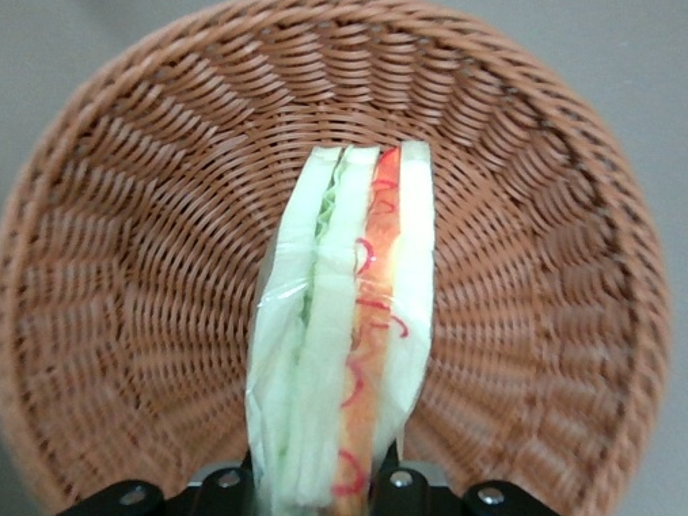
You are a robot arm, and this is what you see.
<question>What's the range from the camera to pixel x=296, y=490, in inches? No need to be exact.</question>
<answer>About 5 inches.</answer>
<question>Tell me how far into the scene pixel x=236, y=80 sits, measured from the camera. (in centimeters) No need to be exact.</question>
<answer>About 24 centimeters.</answer>
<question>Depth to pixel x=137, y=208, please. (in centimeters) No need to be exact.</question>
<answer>About 27 centimeters.</answer>
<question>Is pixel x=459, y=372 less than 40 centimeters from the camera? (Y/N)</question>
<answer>Y.</answer>
